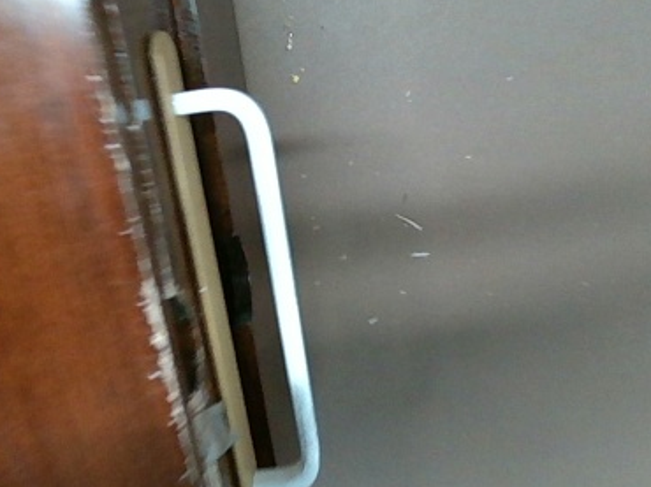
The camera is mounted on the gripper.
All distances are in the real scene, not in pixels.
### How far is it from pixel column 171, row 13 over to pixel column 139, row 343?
about 12.2 cm

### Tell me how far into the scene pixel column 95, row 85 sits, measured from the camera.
about 18.4 cm

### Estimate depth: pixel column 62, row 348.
about 20.3 cm

